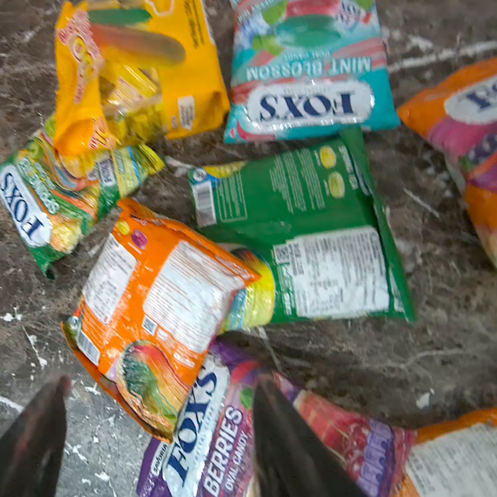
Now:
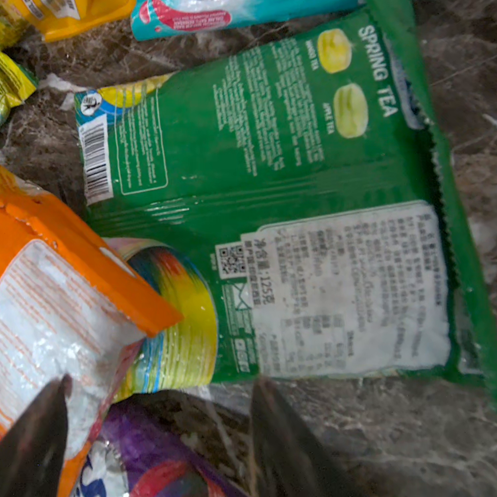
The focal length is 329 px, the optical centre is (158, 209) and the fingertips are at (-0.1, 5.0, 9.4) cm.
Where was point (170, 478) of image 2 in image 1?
[251, 368]
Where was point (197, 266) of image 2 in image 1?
[264, 257]
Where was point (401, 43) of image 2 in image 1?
[358, 156]
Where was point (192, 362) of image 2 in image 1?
[261, 307]
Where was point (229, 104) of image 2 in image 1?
[278, 179]
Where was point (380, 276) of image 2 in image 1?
[353, 261]
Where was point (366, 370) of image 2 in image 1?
[350, 311]
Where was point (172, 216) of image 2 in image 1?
[249, 232]
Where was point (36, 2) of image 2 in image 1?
[178, 125]
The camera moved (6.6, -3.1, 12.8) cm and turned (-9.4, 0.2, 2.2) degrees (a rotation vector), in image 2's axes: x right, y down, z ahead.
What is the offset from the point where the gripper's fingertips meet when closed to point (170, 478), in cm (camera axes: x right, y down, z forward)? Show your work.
In image 1: (251, 368)
Lens distortion: small
With the camera's turn undone = (251, 368) rotated by (9.4, -0.2, -2.2) degrees = (249, 302)
Parallax in y = 302 - 478 = -176 px
Pixels from centre = 302 - 209 = 93 px
Depth = (focal length * move down - pixels from centre * move ahead) / parallax = (329 * (-3.1) - 93 * 12.8) / (-176) = (-1019.9 - 1190.4) / (-176) = -2210.3 / (-176) = 12.6 cm
Right of the camera: about 0.5 cm
Down from the camera: about 9.6 cm
Offset = (right, down, depth) - fingertips = (0.5, 9.6, 12.6) - (-0.1, 5.0, 9.4) = (0.6, 4.6, 3.2) cm
Between the fingers? no
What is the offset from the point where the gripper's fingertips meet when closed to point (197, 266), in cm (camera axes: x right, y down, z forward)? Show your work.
In image 1: (264, 257)
Lens distortion: small
With the camera's turn undone = (264, 257) rotated by (9.4, -0.2, -2.2) degrees = (262, 199)
Parallax in y = 199 - 266 = -67 px
Pixels from centre = 199 - 209 = -10 px
Depth = (focal length * move down - pixels from centre * move ahead) / parallax = (329 * (-3.1) - (-10) * 12.8) / (-67) = (-1019.9 - (-128)) / (-67) = -891.9 / (-67) = 13.3 cm
Right of the camera: about 1.6 cm
Down from the camera: about 2.1 cm
Offset = (right, down, depth) - fingertips = (1.6, 2.1, 13.3) - (-0.1, 5.0, 9.4) = (1.7, -2.9, 3.9) cm
Between the fingers? no
